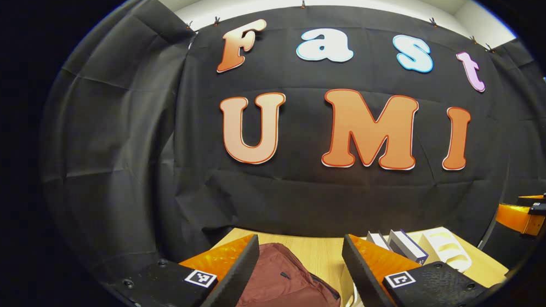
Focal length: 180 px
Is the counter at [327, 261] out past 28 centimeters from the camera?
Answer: yes
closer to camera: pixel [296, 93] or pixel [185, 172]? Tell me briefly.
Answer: Looks like pixel [296, 93].
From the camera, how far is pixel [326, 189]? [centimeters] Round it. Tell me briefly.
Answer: About 65 centimeters from the camera.
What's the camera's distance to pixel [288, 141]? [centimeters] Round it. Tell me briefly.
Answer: Close to 66 centimeters.
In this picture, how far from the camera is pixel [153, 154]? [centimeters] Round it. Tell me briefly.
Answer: The camera is 63 centimeters from pixel [153, 154].
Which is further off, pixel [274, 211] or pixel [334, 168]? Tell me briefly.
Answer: Pixel [274, 211], it's more distant.
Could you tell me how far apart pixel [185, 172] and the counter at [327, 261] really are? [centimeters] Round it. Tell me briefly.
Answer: The distance is about 74 centimeters.
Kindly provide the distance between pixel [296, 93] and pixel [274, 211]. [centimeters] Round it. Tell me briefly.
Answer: Just about 56 centimeters.
